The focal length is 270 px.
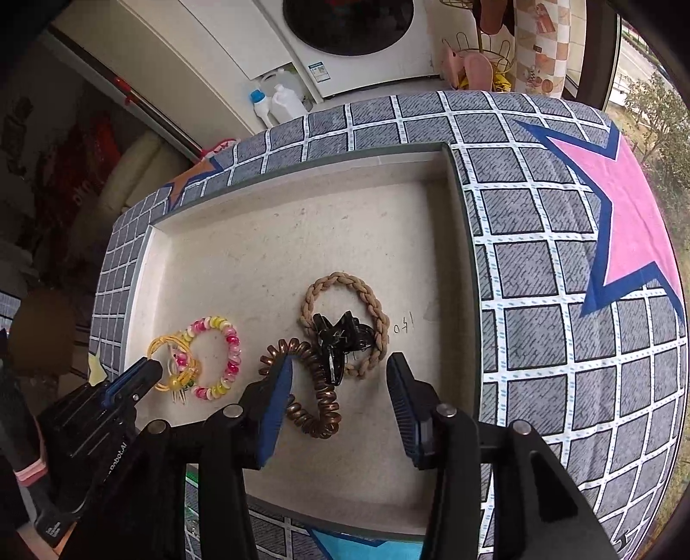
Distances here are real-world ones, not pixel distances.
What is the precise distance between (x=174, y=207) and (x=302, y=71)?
3.585 ft

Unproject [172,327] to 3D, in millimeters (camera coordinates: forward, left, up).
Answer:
(212, 155, -31)

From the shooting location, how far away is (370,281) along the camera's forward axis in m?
0.153

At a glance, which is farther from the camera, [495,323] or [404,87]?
[404,87]

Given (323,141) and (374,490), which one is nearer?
(374,490)

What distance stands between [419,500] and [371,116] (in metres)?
0.282

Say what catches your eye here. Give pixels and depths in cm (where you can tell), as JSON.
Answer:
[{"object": "white tray", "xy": [466, 259], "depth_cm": 11.6}, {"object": "pink-and-yellow spiral hair tie", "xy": [233, 345]}, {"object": "brown spiral tie", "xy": [324, 396]}, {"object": "flower charm", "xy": [180, 360], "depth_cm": 18.6}, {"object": "beige braided tie", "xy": [341, 278]}]

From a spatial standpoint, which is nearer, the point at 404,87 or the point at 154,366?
the point at 154,366

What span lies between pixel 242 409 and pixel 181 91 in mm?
1086

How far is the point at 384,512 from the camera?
0.114 meters

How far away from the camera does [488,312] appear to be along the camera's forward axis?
0.417 ft

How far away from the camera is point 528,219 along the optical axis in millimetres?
127

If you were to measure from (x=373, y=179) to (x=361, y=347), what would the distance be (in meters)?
0.108

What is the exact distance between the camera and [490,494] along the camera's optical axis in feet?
0.318

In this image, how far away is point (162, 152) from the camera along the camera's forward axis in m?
0.901

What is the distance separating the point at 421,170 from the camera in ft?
0.485

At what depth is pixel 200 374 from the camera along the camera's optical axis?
0.182 m

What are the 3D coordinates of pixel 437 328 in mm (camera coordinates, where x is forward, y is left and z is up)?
(132, -52, -18)
